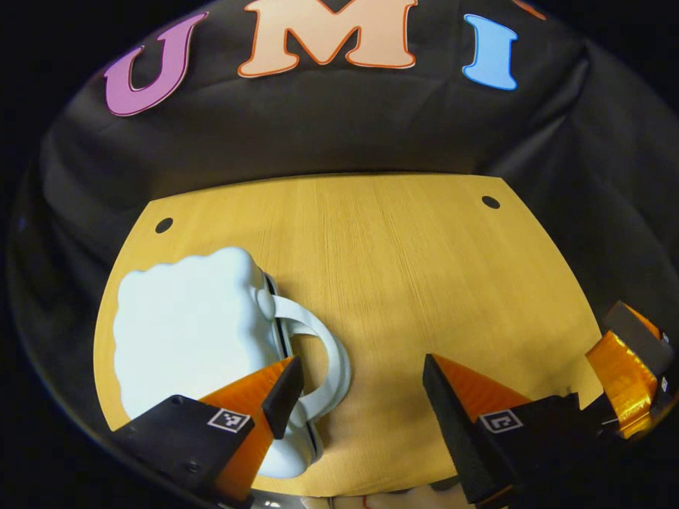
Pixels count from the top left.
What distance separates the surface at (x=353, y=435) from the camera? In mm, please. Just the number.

233

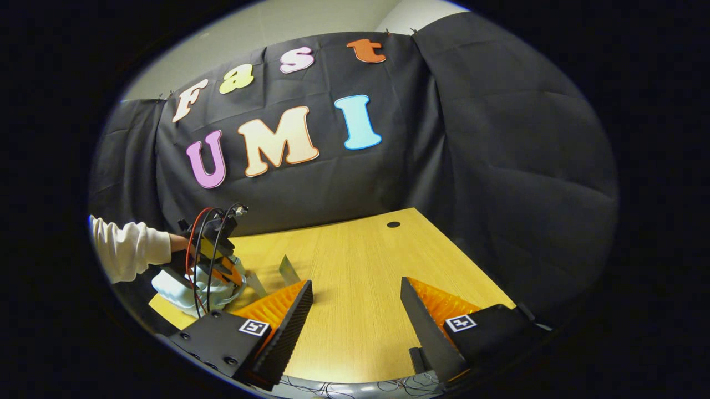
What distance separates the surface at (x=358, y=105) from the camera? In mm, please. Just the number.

720

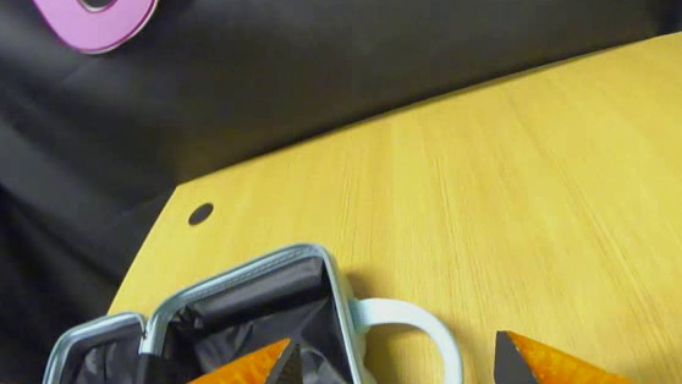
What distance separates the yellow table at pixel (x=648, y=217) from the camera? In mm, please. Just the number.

294

